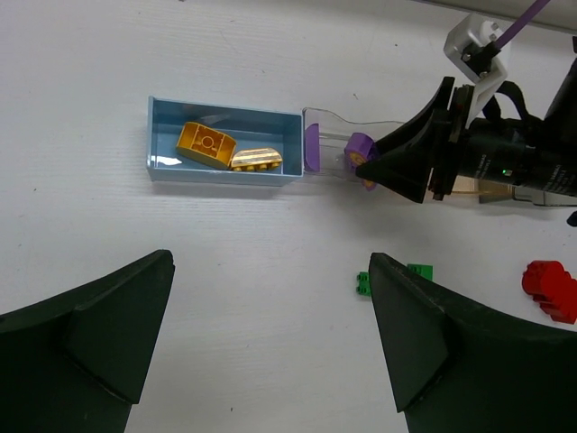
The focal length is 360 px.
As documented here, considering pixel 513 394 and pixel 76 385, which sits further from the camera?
pixel 76 385

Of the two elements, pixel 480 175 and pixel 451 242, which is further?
pixel 451 242

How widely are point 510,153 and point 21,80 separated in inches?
19.94

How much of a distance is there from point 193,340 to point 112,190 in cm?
20.0

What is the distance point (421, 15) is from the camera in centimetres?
56.2

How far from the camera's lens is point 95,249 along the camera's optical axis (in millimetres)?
397

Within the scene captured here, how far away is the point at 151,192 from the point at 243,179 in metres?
0.112

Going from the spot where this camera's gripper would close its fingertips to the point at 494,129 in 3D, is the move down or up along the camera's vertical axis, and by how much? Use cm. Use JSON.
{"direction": "up", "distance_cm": 9.7}

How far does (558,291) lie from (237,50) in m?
0.609

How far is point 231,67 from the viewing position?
462 mm

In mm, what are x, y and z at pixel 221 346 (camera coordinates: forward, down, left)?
(430, 154, 73)

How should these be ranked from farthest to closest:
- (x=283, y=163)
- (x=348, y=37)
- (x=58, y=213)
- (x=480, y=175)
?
(x=348, y=37) > (x=283, y=163) > (x=58, y=213) > (x=480, y=175)

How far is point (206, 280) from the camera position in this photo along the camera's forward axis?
1.414 feet

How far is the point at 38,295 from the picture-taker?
378 mm

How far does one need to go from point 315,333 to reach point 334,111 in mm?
307

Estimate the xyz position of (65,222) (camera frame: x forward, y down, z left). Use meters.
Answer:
(0.391, 0.003, 0.241)

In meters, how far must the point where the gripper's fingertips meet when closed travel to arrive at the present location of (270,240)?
0.309

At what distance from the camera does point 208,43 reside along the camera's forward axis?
45.5 centimetres

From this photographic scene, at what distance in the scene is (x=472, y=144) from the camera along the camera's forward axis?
0.316m

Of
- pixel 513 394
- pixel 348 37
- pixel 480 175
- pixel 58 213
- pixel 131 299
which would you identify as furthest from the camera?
pixel 348 37

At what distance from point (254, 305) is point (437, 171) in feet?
0.861

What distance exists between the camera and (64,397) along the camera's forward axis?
7.8cm

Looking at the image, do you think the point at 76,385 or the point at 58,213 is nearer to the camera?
the point at 76,385

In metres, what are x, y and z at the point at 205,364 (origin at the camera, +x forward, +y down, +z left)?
(0.422, 0.173, 0.092)

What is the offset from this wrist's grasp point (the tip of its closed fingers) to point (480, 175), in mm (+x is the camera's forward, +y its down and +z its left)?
(181, -59, -192)

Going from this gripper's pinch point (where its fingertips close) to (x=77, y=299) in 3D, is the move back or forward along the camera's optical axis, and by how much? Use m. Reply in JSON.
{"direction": "back", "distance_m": 0.057}

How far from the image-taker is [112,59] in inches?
16.49
